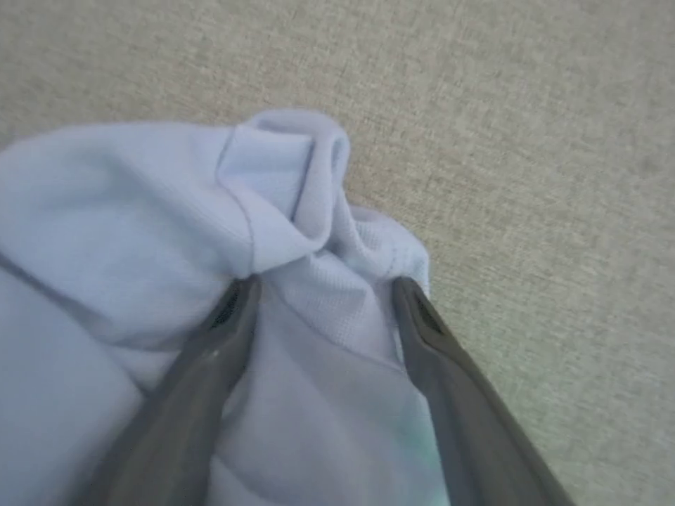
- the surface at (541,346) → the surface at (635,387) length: 1.2 inches
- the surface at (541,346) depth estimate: 3.8 inches
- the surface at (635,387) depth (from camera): 3.8 inches
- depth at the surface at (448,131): 3.8 inches
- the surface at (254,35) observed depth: 3.7 inches
